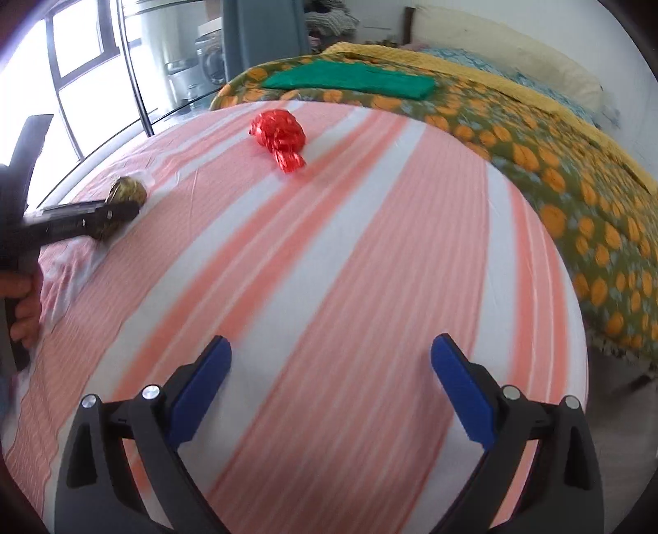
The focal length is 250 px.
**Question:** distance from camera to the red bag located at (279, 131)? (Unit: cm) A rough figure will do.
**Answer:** Its depth is about 22 cm.

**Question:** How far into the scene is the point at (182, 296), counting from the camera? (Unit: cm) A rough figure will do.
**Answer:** Roughly 14 cm.

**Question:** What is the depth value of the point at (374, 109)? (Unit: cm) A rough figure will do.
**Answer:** Roughly 31 cm.

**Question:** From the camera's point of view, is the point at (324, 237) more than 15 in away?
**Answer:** Nope.

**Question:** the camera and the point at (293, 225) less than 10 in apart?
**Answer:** Yep.

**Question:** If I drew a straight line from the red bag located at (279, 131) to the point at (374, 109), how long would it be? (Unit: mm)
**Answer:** Best guess: 179 mm.

